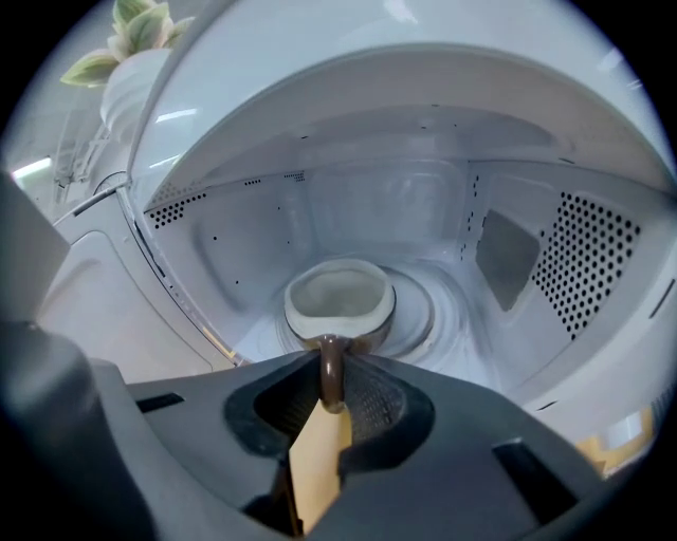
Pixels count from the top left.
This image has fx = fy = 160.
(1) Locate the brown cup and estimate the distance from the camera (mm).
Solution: (339,301), 158mm
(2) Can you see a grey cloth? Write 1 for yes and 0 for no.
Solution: 0
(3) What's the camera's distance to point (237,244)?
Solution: 175mm
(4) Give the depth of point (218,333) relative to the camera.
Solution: 155mm
